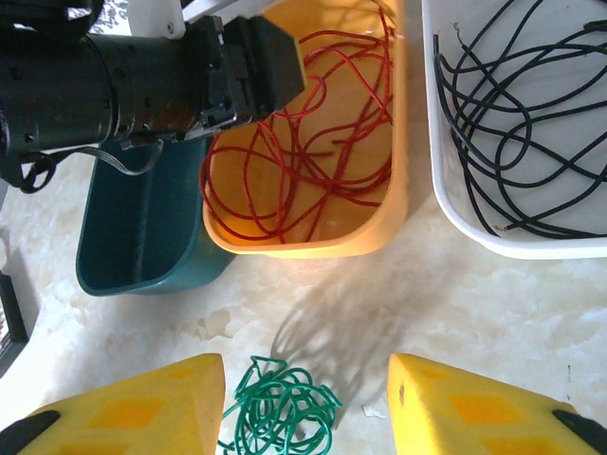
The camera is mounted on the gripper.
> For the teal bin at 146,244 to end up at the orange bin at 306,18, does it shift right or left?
right
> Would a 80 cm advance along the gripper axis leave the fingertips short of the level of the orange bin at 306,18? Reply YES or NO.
NO
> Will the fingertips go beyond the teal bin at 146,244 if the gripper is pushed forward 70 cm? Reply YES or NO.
YES
